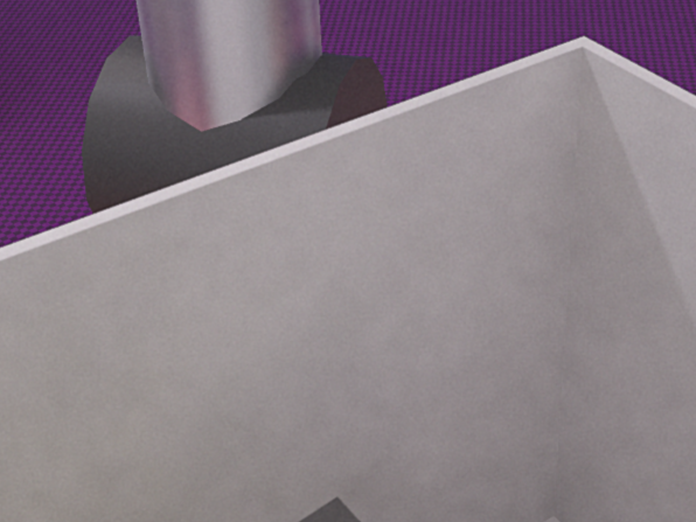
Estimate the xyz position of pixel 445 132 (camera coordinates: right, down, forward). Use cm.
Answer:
(2.9, -3.8, 34.0)

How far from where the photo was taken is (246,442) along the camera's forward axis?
1.182ft

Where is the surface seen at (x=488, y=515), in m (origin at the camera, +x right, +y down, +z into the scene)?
(0.056, 0.100, 0.456)

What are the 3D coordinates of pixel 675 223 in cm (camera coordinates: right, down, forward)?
(9.9, -1.1, 34.5)

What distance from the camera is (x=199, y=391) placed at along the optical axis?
0.339 meters

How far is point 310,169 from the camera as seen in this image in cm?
32.0

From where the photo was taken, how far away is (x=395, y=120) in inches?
12.89

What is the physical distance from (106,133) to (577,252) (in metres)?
0.205

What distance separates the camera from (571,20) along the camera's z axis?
2611mm

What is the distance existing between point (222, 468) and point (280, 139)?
0.152 meters

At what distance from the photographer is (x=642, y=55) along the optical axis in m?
2.457

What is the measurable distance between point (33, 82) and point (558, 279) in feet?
7.484

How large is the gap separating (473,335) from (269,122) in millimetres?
129

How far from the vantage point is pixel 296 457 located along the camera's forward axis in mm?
376

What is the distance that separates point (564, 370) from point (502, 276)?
0.065 metres

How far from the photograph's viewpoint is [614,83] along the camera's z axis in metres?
0.346

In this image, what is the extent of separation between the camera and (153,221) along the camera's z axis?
0.986ft

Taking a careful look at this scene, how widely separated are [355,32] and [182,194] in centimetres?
238.1
